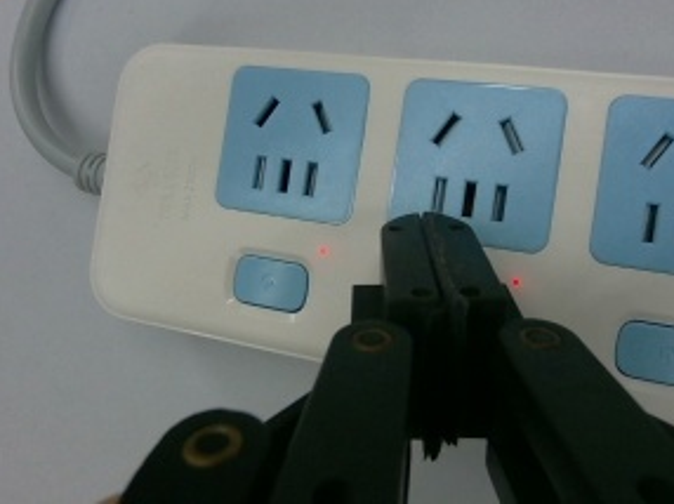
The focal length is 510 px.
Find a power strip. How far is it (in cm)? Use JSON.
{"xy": [663, 199], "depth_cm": 9.9}
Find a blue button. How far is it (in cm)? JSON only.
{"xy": [668, 356], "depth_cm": 9.8}
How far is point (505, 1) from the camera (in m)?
0.138
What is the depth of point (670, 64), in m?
0.128
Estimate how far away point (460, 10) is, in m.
0.141
